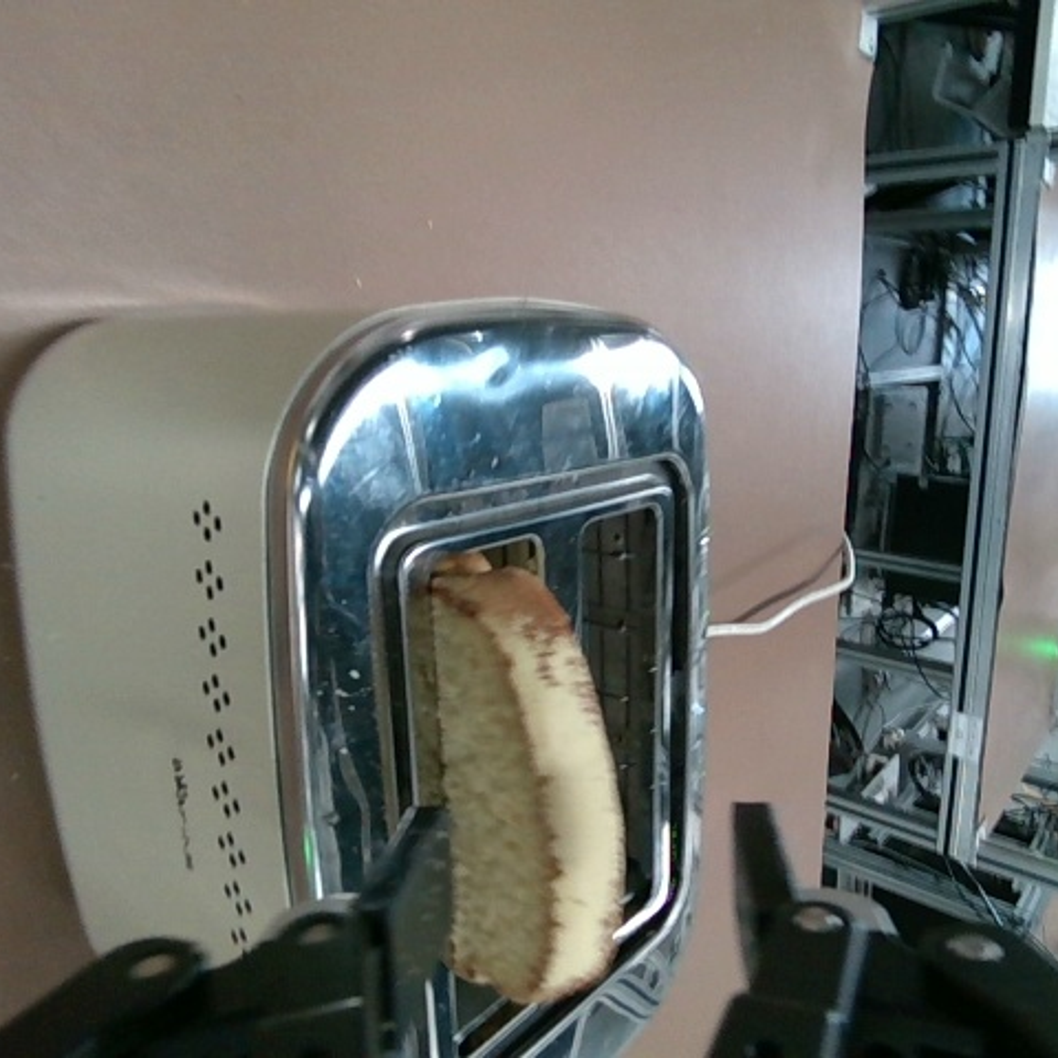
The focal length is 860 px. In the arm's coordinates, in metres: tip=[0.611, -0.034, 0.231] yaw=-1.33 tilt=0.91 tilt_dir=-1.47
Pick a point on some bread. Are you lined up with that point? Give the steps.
Bread: at (516, 772)
Spot straight below the gripper: (528, 813)
Gap right in the picture: about 0.001 m
Gap up in the picture: about 0.007 m
Picture right, in the arm's axes = (cos(yaw), sin(yaw)) = (cos(-1.33), sin(-1.33)) = (0.238, -0.971)
Picture up, in the arm's axes = (-sin(yaw), cos(yaw)) = (0.971, 0.238)
Move = gap right * picture right + gap up * picture up = 0.001 * (0.238, -0.971) + 0.007 * (0.971, 0.238) = (0.007, 0.001) m
Target = tip + move = (0.611, -0.034) + (0.007, 0.001) = (0.618, -0.033) m
Distance to move = sqrt(0.007^2 + 0.001^2) = 0.007 m
Lined up (within 0.02 m)? 0.007 < 0.02, so yes
